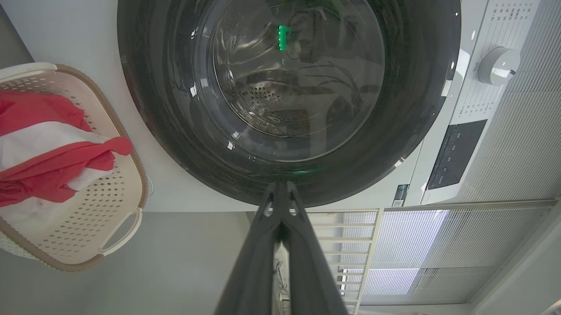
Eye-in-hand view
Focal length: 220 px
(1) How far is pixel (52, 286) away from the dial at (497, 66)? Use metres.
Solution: 0.888 m.
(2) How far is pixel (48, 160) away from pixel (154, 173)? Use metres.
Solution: 0.225 m.
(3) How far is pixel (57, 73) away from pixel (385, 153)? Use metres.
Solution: 0.551 m.
